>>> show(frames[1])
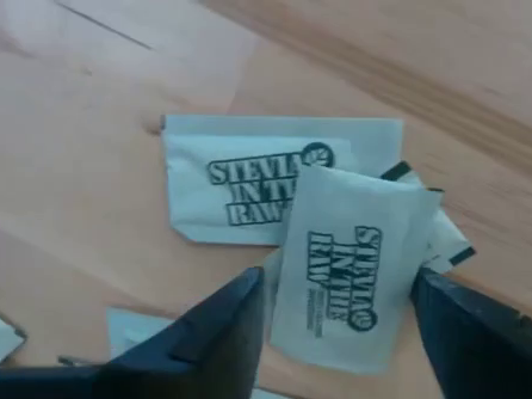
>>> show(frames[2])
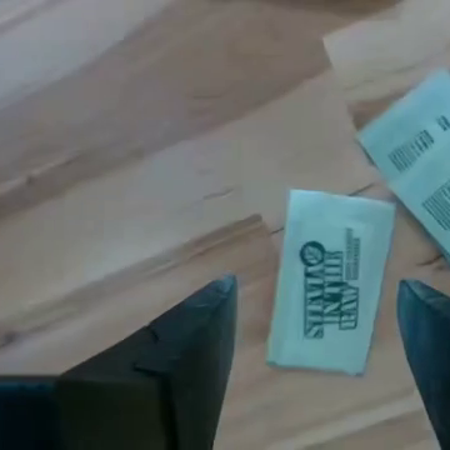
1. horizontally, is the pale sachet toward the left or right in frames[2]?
right
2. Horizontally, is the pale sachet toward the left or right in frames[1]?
right
